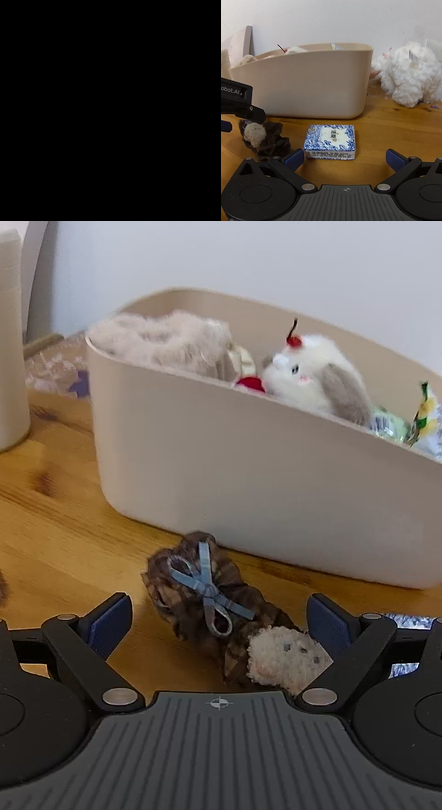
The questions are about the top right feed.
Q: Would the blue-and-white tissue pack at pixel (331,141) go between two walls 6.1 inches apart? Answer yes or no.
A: Yes
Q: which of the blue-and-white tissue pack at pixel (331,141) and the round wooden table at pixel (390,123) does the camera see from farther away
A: The round wooden table
